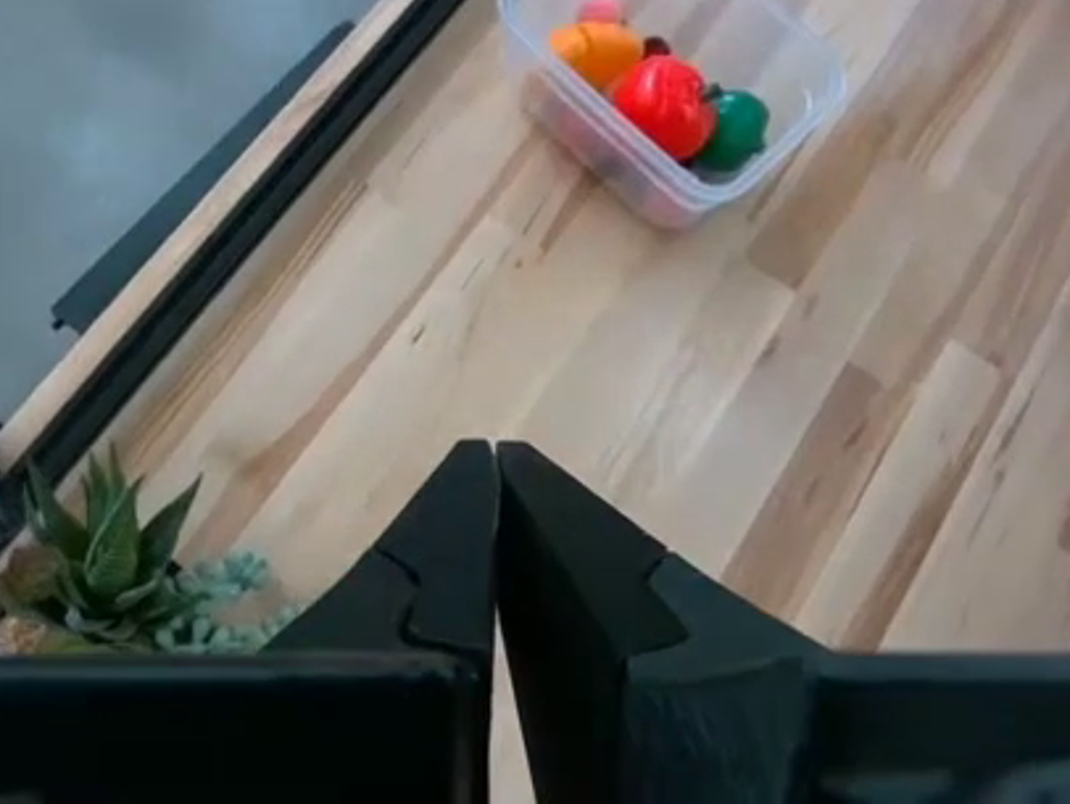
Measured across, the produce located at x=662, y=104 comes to 0.06 m.
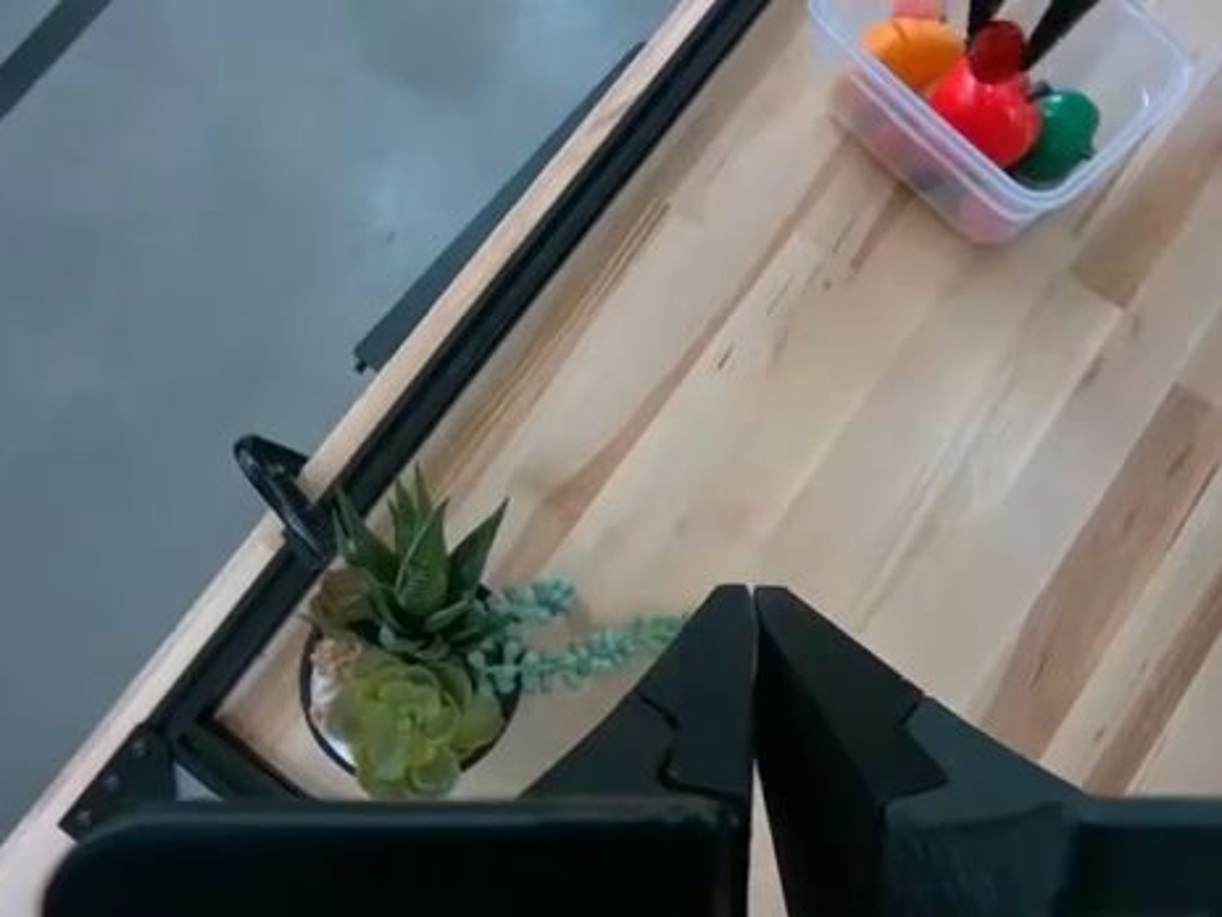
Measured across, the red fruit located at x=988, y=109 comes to 0.04 m.
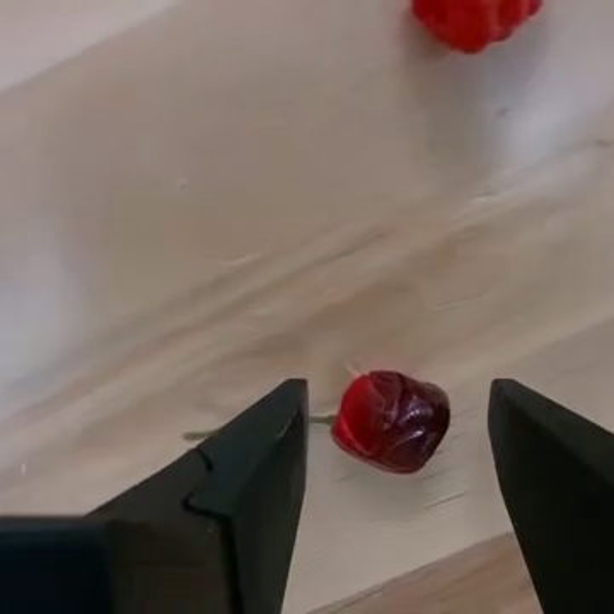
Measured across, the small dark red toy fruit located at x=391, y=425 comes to 0.02 m.
